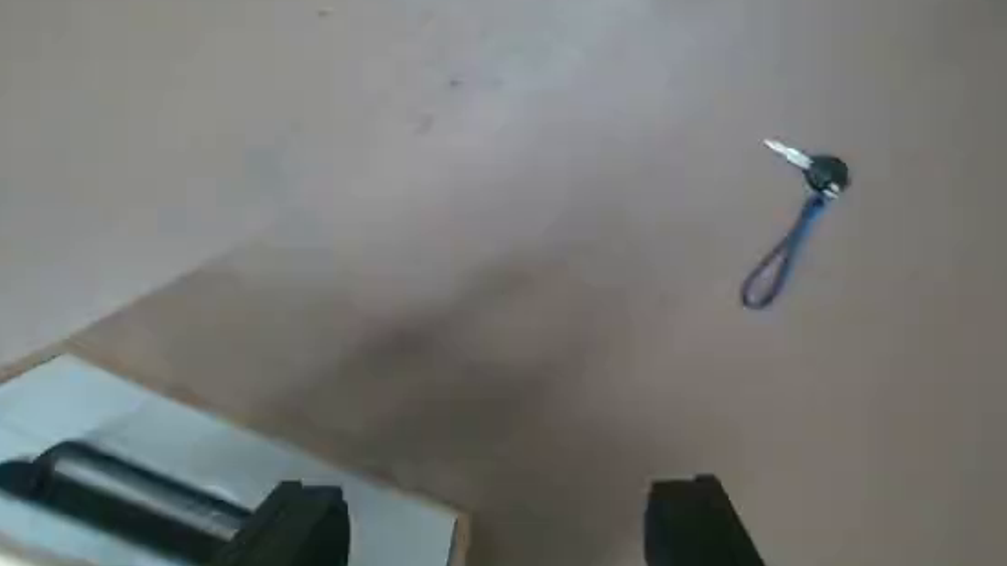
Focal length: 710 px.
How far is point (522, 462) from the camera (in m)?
0.567
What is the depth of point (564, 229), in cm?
52.8
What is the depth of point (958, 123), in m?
0.518
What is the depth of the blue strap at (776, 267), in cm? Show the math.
Physical span: about 10.0 cm
Opposite edges: (746, 307), (827, 200)
Span in pixels = sqrt((827 - 746)^2 + (307 - 200)^2) = 134 px
Distance from the camera = focal length * physical span / span in pixels = 710 * 10.0 / 134 = 53.0 cm
